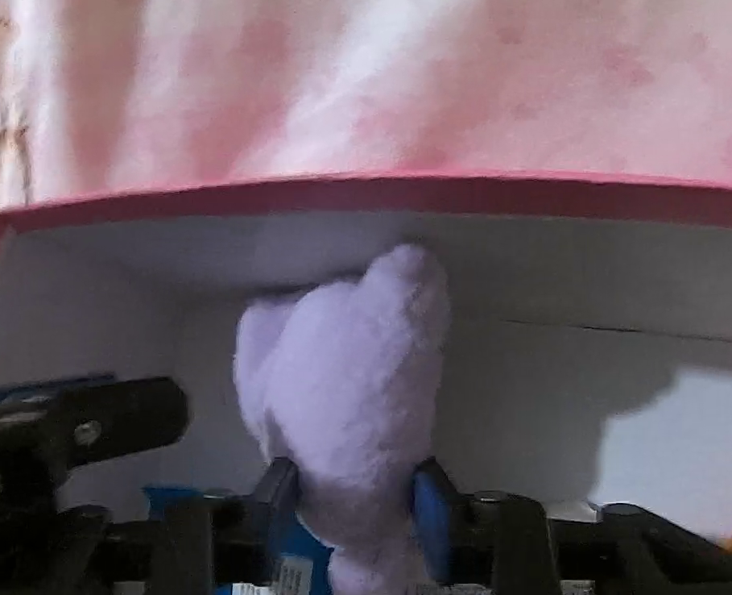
> What's the depth of point [167, 164] in this frame? Don't use digits.
two hundred millimetres
> Quick sanity check: point [420, 256] more than 50 millimetres out from the camera? Return a boolean.
true
> camera to point [728, 135] distance pls
Don't use digits.
one hundred thirty millimetres
> How far off is point [586, 329] from whoever took this picture? Don't use digits.
one hundred seventy-three millimetres
> Is the distance from the camera to point [196, 444] smaller than the distance from the camera to point [289, 263]? Return a boolean.
false
> I want to know how far point [364, 390] is from the camera. Don't use digits.
one hundred twenty-one millimetres
